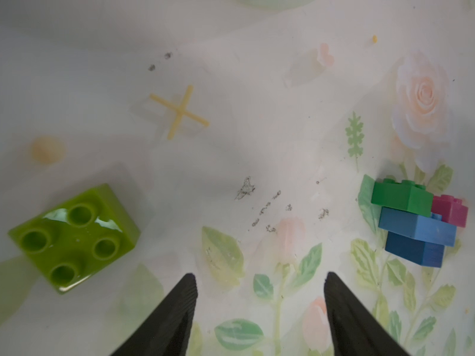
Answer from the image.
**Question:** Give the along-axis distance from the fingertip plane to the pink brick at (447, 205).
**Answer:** 91 mm in the pointing direction.

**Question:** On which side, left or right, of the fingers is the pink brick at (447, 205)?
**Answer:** Looks like right.

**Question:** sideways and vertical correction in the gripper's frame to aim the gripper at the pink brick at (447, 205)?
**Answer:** Aligning the claw with the pink brick at (447, 205) in the gripper's own frame takes 173 mm right and 23 mm down.

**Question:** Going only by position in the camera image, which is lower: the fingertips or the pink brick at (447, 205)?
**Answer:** The fingertips are lower in the camera image.

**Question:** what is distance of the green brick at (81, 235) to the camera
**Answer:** The green brick at (81, 235) sits about 85 mm away.

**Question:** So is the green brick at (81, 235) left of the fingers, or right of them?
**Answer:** From what I can see, left.

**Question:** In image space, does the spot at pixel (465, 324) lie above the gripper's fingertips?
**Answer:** No.

